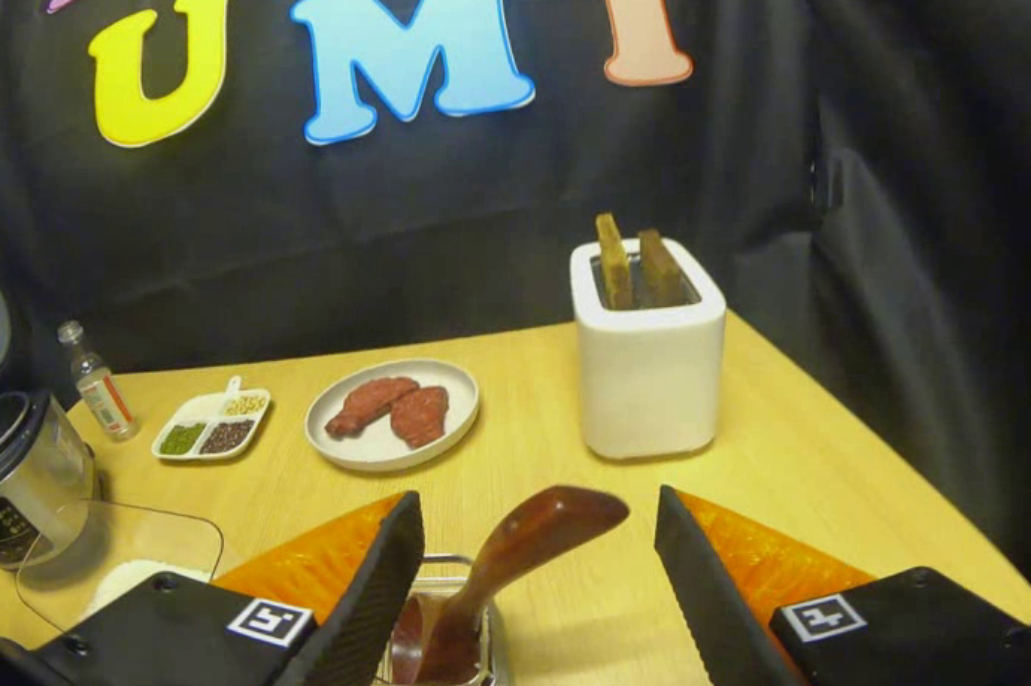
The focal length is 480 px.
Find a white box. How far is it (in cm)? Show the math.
Location: (649, 348)
Edge pixels: (579, 353), (723, 341)
Size in the image = √((723 - 579)² + (353 - 341)²) = 144 px
Real size ≈ 11.0 cm
Depth = focal length · real size / size in the image = 480 · 11.0 / 144 = 36.7 cm
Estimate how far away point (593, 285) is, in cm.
39.7
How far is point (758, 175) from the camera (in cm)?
76.7
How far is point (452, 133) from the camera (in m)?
0.655
